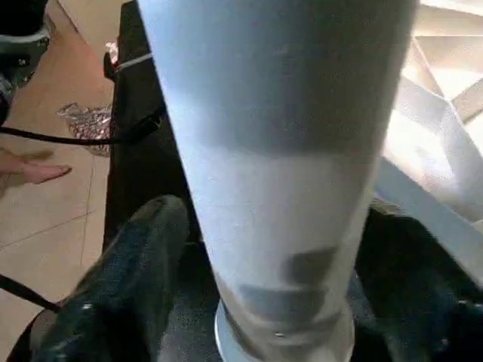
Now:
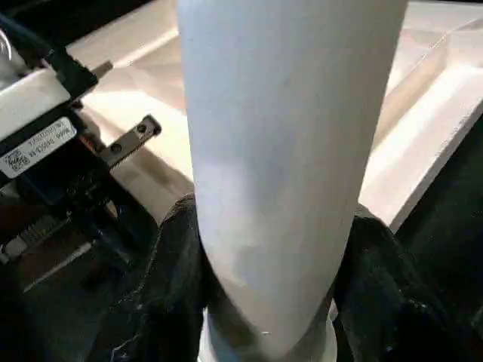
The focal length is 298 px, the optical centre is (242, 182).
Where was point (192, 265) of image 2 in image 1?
on the gripper
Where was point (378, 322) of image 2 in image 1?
on the gripper
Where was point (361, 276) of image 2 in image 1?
on the gripper
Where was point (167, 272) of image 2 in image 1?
on the gripper
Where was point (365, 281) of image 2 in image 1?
on the gripper
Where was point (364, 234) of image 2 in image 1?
on the gripper
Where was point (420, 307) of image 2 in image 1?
on the gripper
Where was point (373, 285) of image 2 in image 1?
on the gripper
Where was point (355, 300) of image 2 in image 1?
on the gripper
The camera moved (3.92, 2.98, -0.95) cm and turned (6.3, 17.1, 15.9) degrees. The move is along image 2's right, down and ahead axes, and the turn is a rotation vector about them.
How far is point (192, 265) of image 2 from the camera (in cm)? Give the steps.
Match in image 1: it moves with the camera, so can't triangulate
Depth by eye ≈ 6.9 cm
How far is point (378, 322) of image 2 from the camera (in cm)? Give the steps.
Match in image 1: it moves with the camera, so can't triangulate
Depth by eye ≈ 6.5 cm
